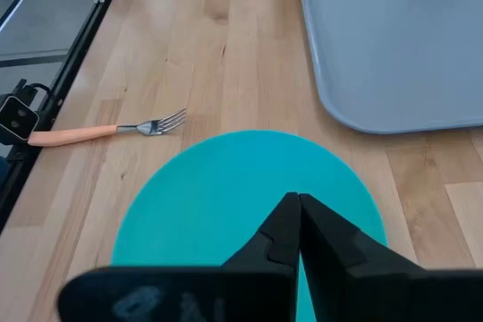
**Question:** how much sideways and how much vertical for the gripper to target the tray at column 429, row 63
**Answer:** right: 20.2 cm, then up: 4.2 cm

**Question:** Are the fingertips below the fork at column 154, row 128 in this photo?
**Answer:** yes

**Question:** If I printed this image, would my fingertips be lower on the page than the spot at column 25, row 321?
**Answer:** no

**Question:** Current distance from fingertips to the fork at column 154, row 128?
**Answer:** 30.5 cm

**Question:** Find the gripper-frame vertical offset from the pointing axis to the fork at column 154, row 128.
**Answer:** down: 3.4 cm

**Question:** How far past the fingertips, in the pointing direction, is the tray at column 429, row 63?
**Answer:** 31.1 cm

